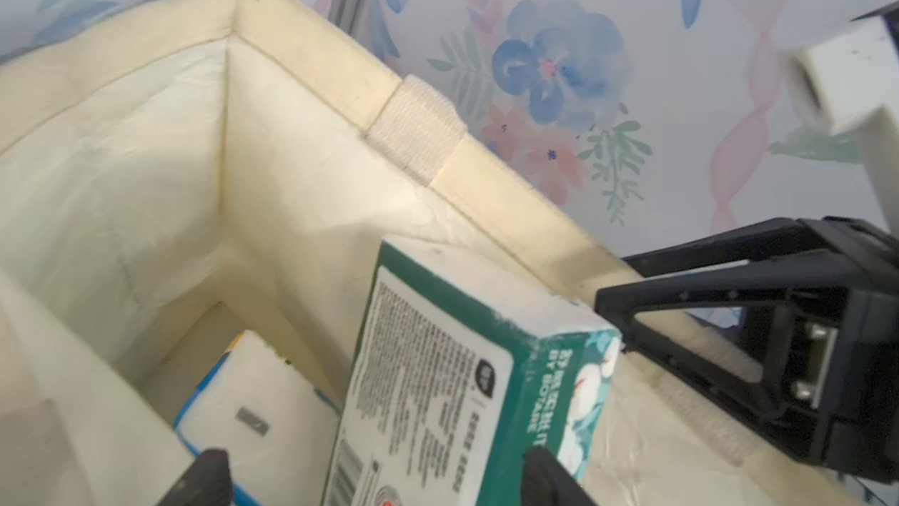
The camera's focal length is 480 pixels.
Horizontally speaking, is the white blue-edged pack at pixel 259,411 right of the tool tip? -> no
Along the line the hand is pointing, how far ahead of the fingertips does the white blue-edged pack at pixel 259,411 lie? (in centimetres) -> 11.5
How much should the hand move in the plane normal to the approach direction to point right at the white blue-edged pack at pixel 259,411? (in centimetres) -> left: 6.3 / down: 12.1
